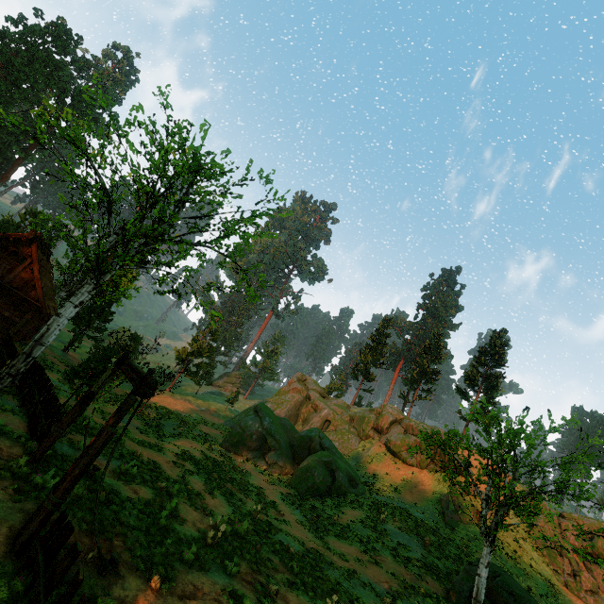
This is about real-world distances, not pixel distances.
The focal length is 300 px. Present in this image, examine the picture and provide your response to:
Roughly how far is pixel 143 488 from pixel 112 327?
251ft

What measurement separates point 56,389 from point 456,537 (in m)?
31.0

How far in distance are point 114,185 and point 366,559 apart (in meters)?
24.4

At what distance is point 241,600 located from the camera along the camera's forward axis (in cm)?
795

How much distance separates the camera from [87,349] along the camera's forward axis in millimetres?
53438

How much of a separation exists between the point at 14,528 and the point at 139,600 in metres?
2.90

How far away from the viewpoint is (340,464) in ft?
86.1

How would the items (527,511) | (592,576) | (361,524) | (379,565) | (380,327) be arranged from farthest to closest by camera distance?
(380,327)
(592,576)
(361,524)
(379,565)
(527,511)

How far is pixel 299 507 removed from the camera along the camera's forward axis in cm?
2061

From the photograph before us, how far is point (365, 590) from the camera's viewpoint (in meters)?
13.0

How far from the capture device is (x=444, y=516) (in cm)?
2491

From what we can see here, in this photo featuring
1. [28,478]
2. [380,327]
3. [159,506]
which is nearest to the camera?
[28,478]

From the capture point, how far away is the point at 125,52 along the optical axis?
6806 cm

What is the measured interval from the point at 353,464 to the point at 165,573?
28342 millimetres

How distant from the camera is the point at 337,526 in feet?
64.0

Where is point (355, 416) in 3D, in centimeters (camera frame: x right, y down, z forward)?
(696, 1496, 3941)

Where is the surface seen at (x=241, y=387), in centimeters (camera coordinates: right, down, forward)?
(-1432, 2010, 7106)

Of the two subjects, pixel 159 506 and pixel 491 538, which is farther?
pixel 491 538

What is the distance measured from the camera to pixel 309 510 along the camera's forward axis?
68.3 feet

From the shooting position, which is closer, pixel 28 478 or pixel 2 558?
pixel 2 558

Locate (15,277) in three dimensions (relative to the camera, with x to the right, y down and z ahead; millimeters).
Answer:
(-21992, -1848, 23188)

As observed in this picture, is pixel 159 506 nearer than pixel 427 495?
Yes

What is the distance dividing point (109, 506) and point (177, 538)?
229 cm
